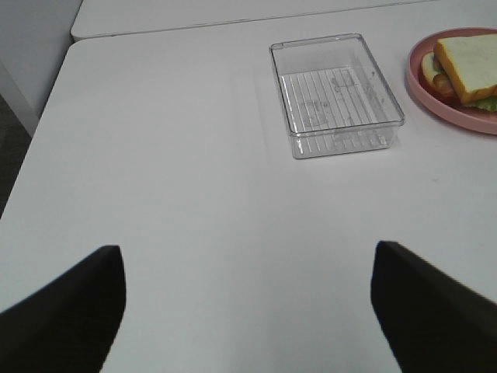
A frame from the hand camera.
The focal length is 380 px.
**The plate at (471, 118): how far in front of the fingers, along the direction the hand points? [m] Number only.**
0.351

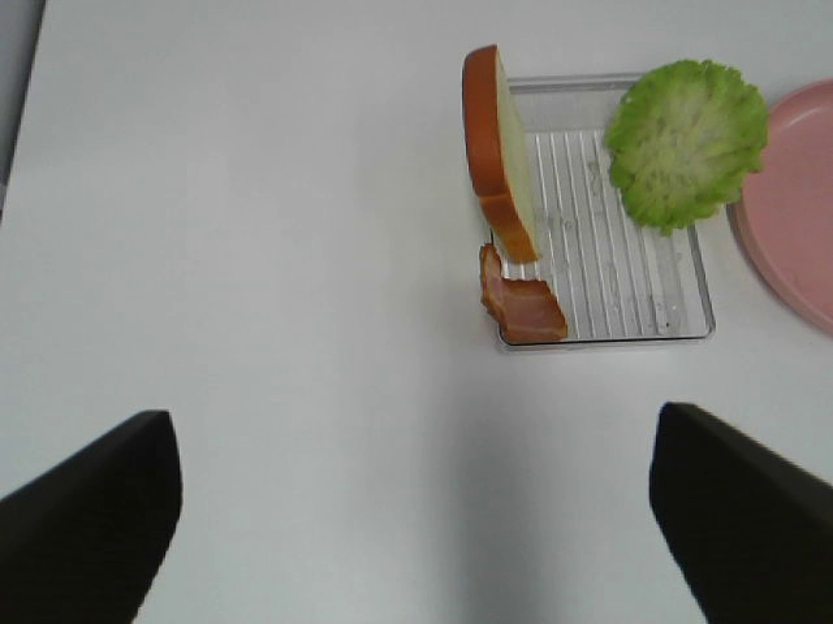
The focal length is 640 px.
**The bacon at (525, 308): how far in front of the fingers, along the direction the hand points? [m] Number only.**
0.305

